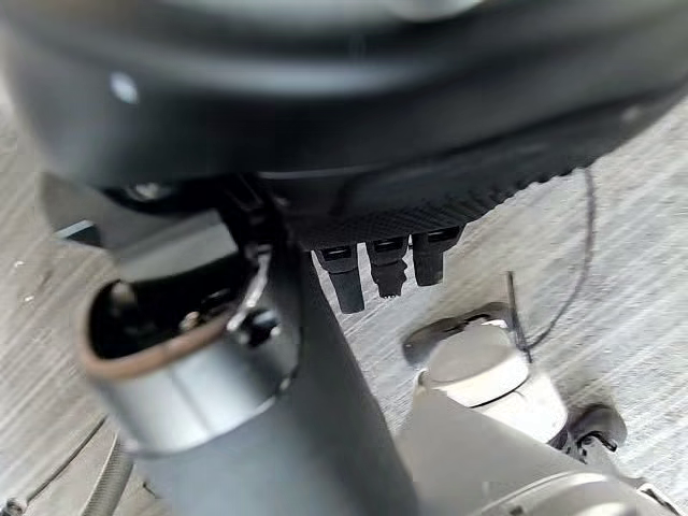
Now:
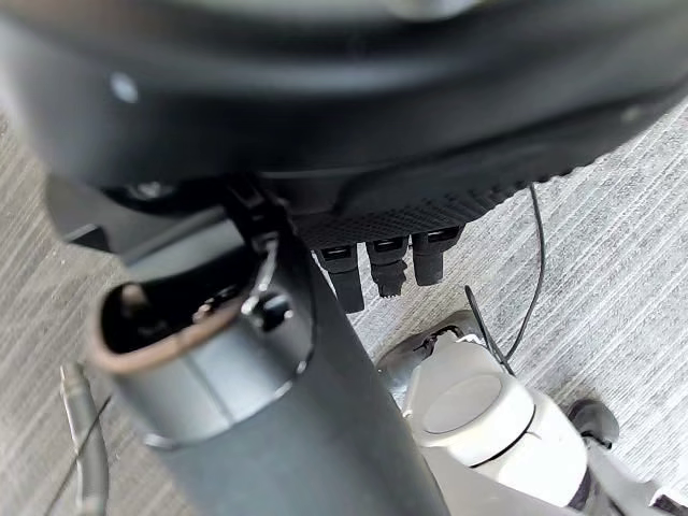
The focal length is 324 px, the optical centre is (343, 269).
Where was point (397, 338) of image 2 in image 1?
[429, 318]
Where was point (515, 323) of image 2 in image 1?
[547, 322]
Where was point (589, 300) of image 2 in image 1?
[625, 312]
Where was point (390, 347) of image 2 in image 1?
[421, 326]
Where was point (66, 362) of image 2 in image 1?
hidden
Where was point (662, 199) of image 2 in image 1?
out of view
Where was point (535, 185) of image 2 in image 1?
[596, 192]
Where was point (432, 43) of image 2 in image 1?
on the gripper
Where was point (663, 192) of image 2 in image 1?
out of view
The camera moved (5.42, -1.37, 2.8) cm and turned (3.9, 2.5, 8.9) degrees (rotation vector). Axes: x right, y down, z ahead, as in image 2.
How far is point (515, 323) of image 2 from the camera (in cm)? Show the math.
In image 1: (547, 322)
Lens distortion: small
Corrected for the turn = (547, 322) rotated by (-3.9, -2.5, -8.9) degrees = (537, 312)
Disparity in x = 537 - 515 = 22 px
Pixels from centre = 537 - 343 = 194 px
Depth = (focal length · move right - pixels from centre · move ahead) / disparity = (324 · 5.42 - 194 · 2.8) / 22 = (1756.08 - 543.2) / 22 = 1212.88 / 22 = 55.1 cm
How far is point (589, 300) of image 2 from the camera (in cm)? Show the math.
In image 1: (625, 312)
Lens distortion: small
Corrected for the turn = (625, 312) rotated by (-3.9, -2.5, -8.9) degrees = (608, 291)
Disparity in x = 608 - 589 = 19 px
Pixels from centre = 608 - 343 = 265 px
Depth = (focal length · move right - pixels from centre · move ahead) / disparity = (324 · 5.42 - 265 · 2.8) / 19 = (1756.08 - 742) / 19 = 1014.08 / 19 = 53.4 cm
